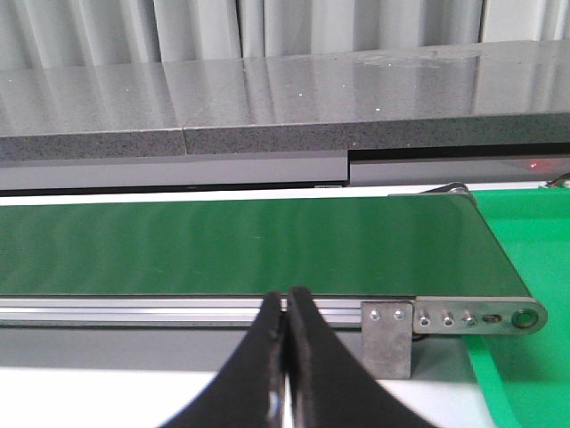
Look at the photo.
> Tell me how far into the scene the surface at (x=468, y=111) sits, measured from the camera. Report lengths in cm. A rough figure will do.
That's 57 cm.
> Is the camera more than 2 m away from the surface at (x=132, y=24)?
No
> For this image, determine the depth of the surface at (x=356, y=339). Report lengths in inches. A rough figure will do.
That's 13 in.
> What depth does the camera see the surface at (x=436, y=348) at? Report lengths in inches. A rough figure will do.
14 in or so.
